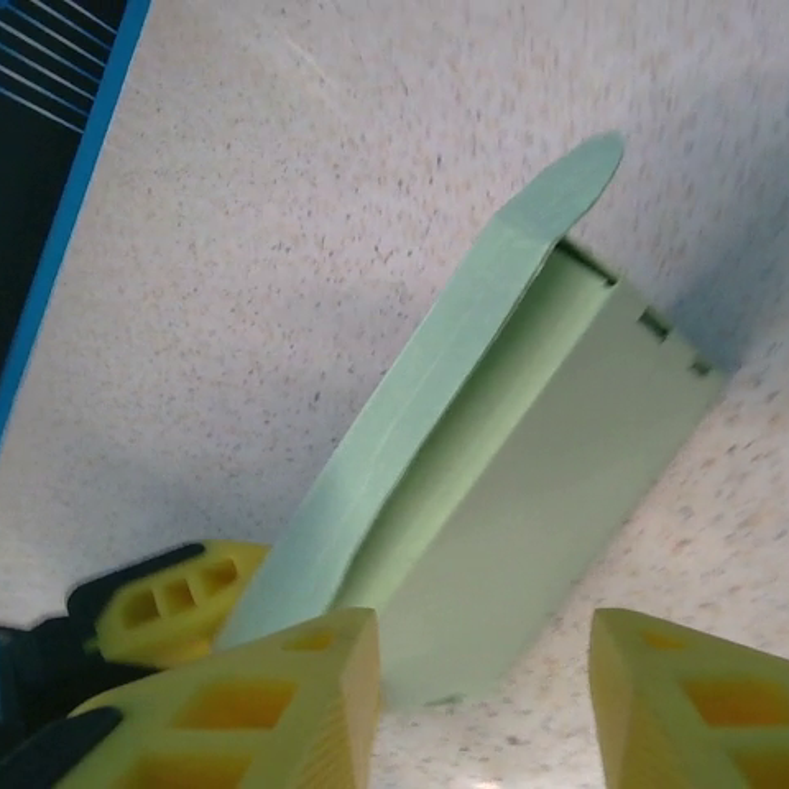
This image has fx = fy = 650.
the box seen at (x=521, y=477) horizontal side vs hand: right
fingers to the box seen at (x=521, y=477) forward along the tool axis (mm): 71
